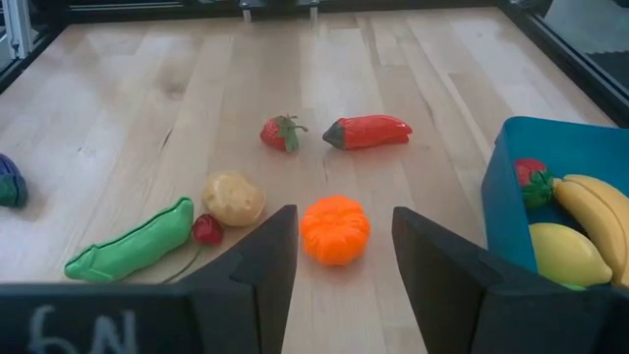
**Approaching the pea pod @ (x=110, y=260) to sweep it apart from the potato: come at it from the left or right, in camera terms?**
Right.

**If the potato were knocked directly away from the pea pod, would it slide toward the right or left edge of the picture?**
Right.

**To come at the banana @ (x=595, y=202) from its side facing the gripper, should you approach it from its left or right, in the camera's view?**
Left.

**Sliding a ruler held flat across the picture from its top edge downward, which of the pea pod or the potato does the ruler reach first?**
The potato.

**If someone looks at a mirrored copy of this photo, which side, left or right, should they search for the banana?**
Left.

